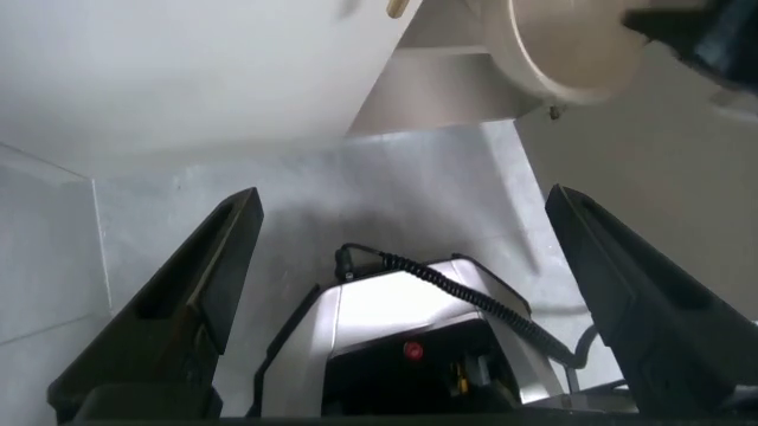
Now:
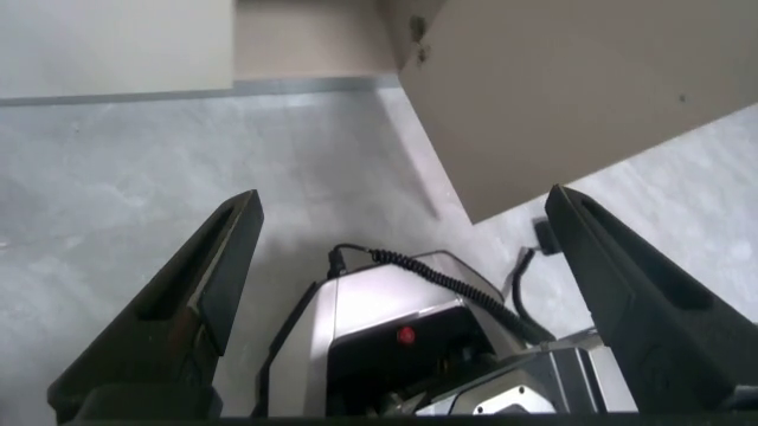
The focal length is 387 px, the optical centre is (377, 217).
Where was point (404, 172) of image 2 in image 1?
[506, 221]
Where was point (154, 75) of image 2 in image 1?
[264, 150]
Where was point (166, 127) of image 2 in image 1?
[266, 180]
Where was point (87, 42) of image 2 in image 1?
[206, 140]
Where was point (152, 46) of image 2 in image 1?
[269, 135]
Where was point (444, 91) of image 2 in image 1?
[575, 158]
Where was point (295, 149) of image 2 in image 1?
[394, 200]
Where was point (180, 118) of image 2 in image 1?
[279, 170]
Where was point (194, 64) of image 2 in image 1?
[307, 140]
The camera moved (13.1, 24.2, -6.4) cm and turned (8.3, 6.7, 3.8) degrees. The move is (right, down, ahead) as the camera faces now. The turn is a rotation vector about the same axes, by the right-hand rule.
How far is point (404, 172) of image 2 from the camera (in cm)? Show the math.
In image 1: (506, 221)
Lens distortion: small
Corrected for the turn = (506, 221) rotated by (-8.3, -6.7, -3.8) degrees = (460, 270)
Shift in y = 270 - 172 = 98 px
Pixels from centre = 270 - 217 = 53 px
Depth = (focal length * move down - pixels from centre * move ahead) / shift = (387 * 24.2 - 53 * (-6.4)) / 98 = (9365.4 - (-339.2)) / 98 = 9704.6 / 98 = 99.0 cm
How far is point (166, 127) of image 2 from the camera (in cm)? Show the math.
In image 1: (266, 180)
Lens distortion: small
Corrected for the turn = (266, 180) rotated by (-8.3, -6.7, -3.8) degrees = (215, 245)
Shift in y = 245 - 127 = 118 px
Pixels from centre = 245 - 217 = 28 px
Depth = (focal length * move down - pixels from centre * move ahead) / shift = (387 * 24.2 - 28 * (-6.4)) / 118 = (9365.4 - (-179.2)) / 118 = 9544.6 / 118 = 80.9 cm
